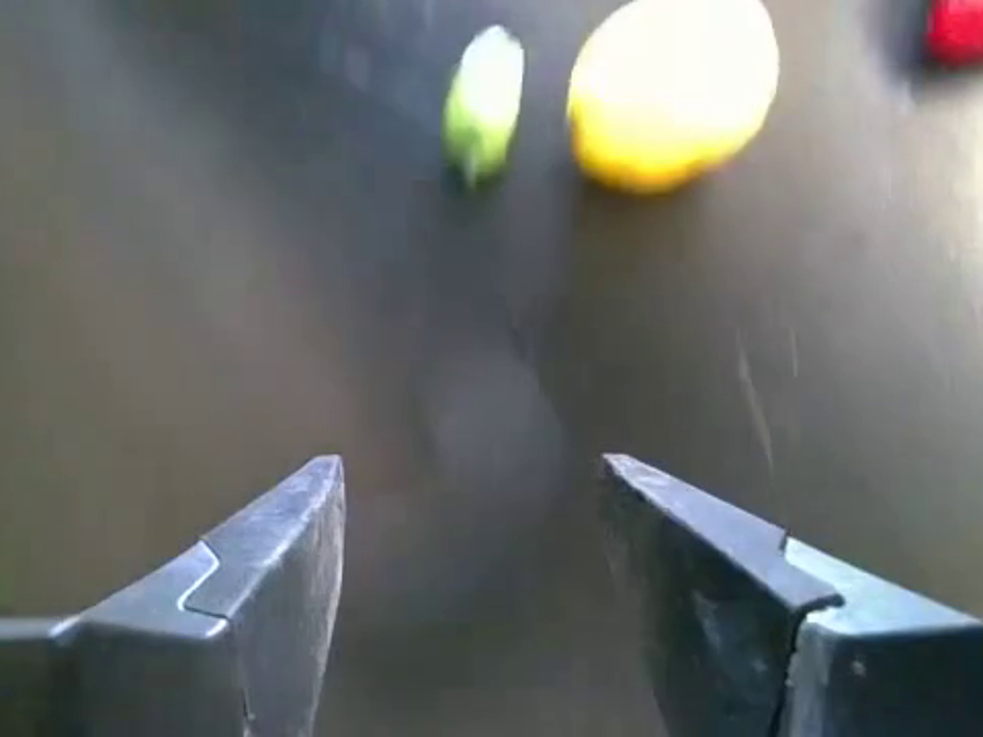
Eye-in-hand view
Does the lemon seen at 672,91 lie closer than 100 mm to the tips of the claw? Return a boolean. false
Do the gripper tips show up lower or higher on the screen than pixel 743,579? higher
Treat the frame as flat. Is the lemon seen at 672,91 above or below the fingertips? above
